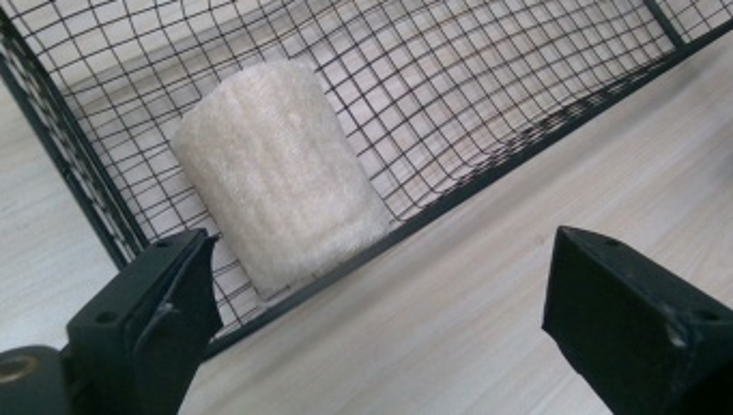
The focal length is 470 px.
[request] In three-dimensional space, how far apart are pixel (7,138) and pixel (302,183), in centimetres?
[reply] approximately 14.0 centimetres
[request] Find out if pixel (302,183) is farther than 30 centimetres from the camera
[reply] no
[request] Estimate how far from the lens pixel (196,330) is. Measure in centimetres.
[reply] approximately 8.7 centimetres
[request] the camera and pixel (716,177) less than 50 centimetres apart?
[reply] yes
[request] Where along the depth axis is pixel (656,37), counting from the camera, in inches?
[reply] approximately 13.0 inches
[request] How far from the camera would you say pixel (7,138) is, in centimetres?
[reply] approximately 19.6 centimetres
